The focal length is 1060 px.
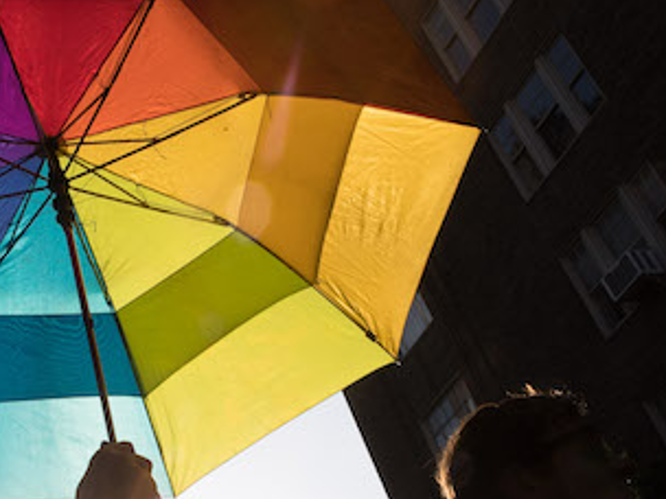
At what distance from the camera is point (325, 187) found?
15.0ft

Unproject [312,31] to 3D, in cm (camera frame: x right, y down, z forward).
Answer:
(-9, -83, 410)

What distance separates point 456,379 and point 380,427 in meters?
3.67

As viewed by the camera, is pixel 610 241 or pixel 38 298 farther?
pixel 610 241

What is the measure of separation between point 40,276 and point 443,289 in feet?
68.6

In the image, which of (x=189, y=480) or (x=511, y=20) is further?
(x=511, y=20)

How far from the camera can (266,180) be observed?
15.0ft

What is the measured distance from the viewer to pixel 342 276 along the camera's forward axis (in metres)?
4.68

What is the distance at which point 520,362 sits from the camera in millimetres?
22952

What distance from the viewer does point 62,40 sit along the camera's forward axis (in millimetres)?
3861

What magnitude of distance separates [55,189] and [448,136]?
5.43 ft

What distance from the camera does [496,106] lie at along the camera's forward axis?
2321 centimetres

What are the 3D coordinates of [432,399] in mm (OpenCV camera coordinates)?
(2427, 3704, 26178)

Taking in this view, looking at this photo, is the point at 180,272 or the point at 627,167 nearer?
the point at 180,272

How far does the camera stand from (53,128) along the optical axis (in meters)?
4.03

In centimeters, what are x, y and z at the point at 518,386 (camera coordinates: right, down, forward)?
(396, 297, 2314)

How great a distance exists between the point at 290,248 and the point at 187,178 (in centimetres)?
55

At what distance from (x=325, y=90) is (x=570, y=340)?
18.3 metres

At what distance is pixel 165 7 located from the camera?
395 centimetres

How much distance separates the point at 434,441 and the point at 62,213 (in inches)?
918

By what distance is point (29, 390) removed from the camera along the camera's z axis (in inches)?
169
